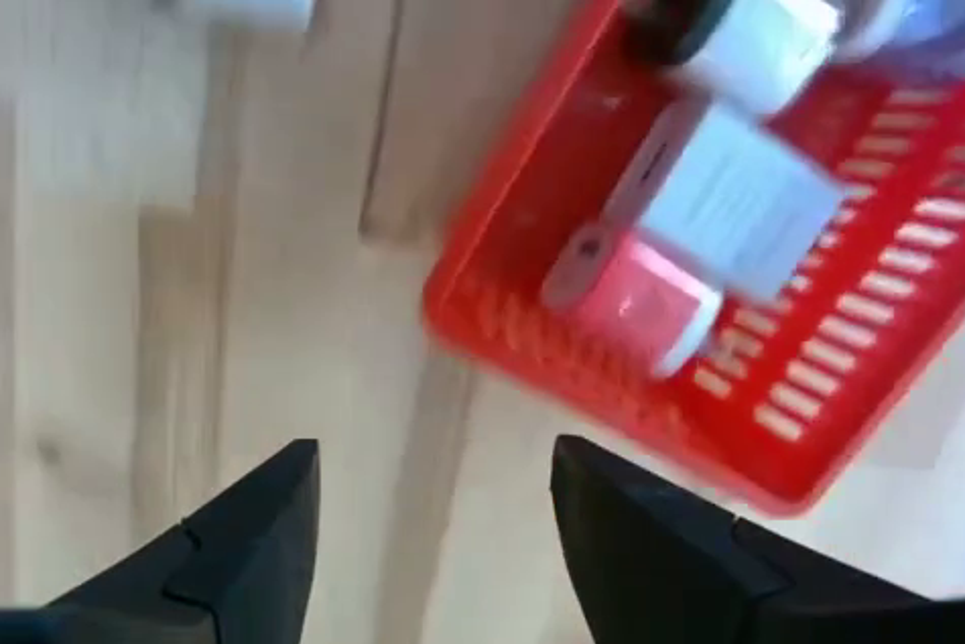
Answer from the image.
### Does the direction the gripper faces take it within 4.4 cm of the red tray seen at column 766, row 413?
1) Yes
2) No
2) No

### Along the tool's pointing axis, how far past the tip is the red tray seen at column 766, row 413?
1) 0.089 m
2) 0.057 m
2) 0.057 m

